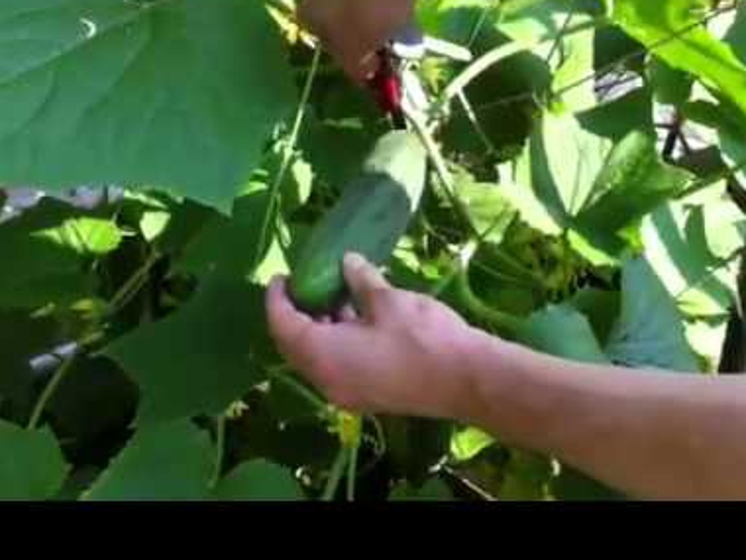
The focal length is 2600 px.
<question>I'd like the distance from the camera to the pruning shears near column 405, row 63. I need it in feet.</question>
<answer>6.5 ft</answer>
<question>Is the green cucumber near column 362, row 221's width under 0.076 ft?</question>
<answer>no</answer>
